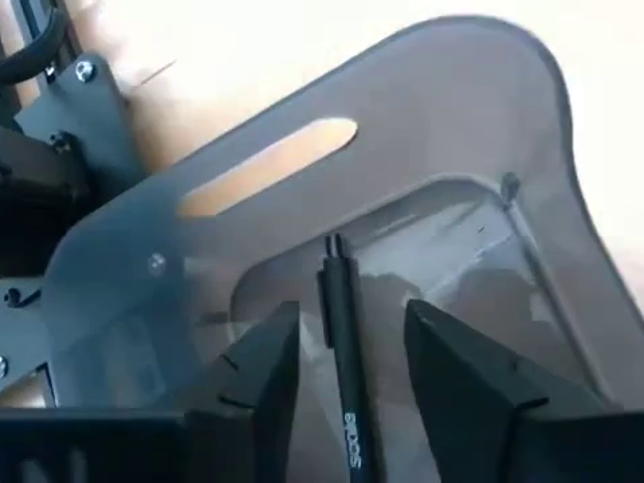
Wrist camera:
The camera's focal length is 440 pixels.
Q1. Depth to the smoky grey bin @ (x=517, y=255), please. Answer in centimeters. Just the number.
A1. 15.4

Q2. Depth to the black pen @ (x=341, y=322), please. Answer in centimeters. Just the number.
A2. 15.8

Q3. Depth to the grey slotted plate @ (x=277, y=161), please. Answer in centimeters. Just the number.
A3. 18.5

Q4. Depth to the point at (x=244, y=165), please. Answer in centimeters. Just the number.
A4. 18.5

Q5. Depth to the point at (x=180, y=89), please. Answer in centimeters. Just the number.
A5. 22.5

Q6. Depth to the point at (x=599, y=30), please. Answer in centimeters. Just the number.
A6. 16.0

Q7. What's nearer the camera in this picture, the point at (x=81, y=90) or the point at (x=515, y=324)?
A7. point at (x=515, y=324)

